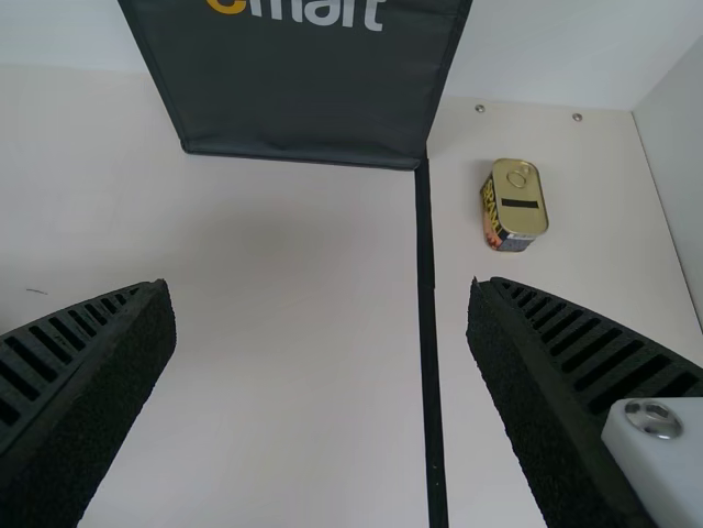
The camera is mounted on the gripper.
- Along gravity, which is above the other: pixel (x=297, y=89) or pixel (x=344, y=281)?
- Pixel (x=297, y=89)
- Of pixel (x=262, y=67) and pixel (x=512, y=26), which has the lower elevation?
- Pixel (x=512, y=26)
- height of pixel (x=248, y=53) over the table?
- Approx. 14.7 centimetres
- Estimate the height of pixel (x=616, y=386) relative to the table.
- Approx. 36.1 centimetres
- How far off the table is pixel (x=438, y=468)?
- Approx. 0.0 centimetres
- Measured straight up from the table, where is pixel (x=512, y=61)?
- Approx. 6.0 centimetres
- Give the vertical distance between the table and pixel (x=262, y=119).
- Approx. 6.1 centimetres
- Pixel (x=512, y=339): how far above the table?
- Approx. 34.8 centimetres
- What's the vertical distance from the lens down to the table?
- Approx. 43.2 centimetres
